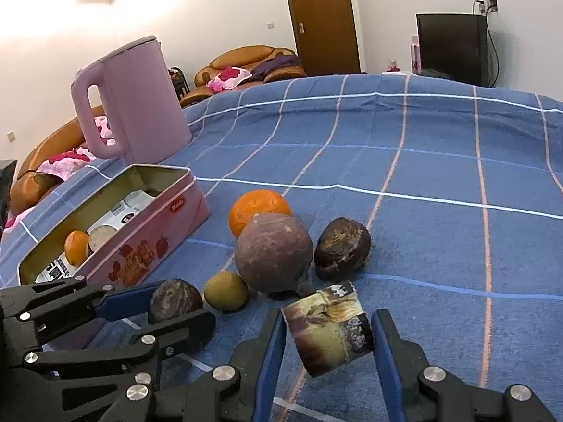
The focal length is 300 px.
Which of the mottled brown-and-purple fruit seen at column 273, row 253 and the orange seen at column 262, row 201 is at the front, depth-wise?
The mottled brown-and-purple fruit.
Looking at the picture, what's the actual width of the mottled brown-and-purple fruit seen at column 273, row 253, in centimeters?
4.3 centimeters.
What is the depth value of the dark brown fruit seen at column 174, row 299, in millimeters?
154 millimeters.
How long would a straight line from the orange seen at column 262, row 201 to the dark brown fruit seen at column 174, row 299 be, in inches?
3.6 inches.
